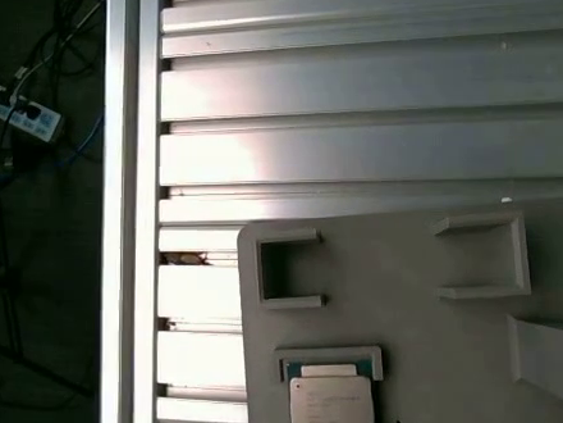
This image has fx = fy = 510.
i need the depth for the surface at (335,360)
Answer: About 11 inches from the camera.
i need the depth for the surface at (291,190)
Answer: About 12 inches from the camera.
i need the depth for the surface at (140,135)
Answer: About 12 inches from the camera.
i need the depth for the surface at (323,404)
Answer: About 10 inches from the camera.
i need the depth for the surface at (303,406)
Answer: About 10 inches from the camera.
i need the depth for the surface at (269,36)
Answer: About 12 inches from the camera.
